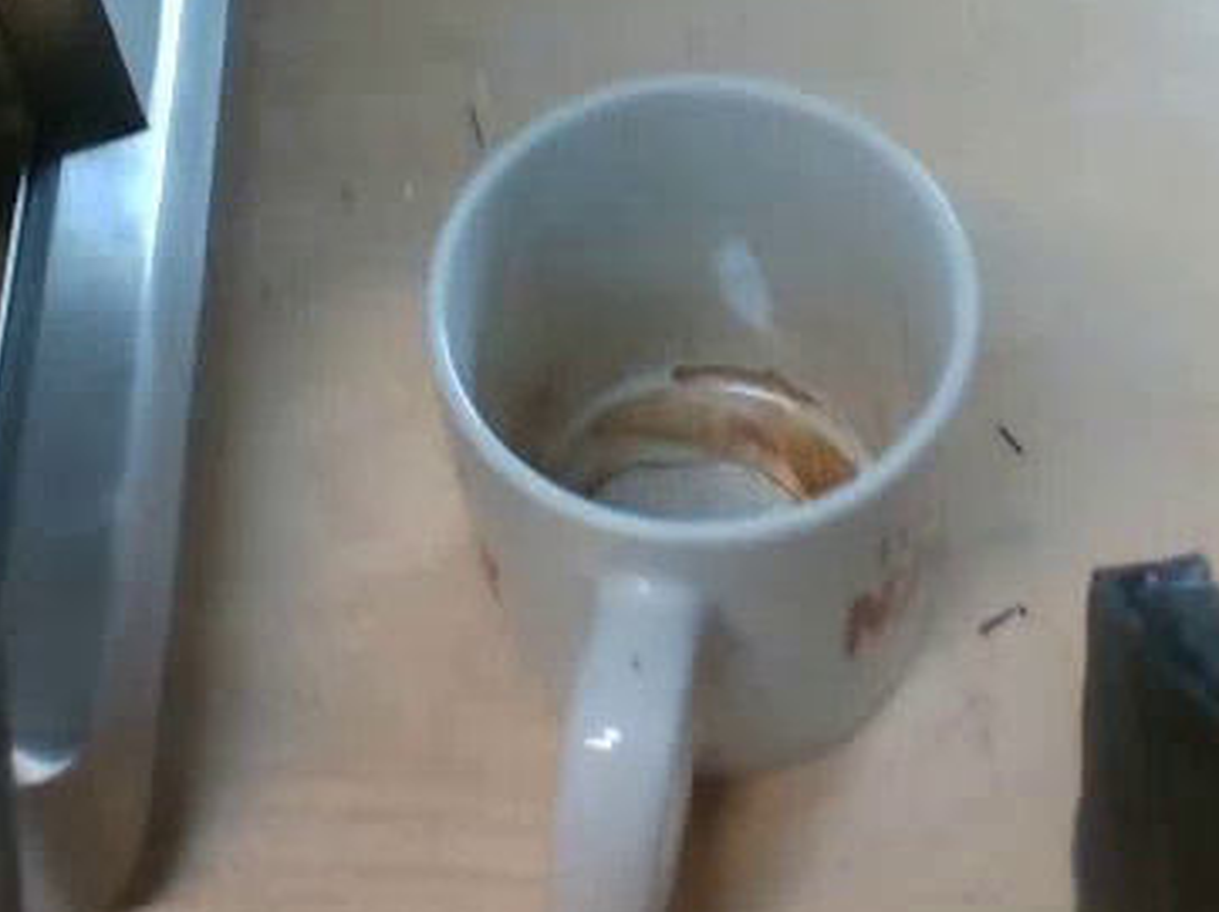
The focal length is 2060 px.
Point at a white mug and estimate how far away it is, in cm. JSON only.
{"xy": [704, 292], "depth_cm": 36.1}
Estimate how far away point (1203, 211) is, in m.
0.419
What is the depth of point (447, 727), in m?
0.370
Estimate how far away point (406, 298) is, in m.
0.421
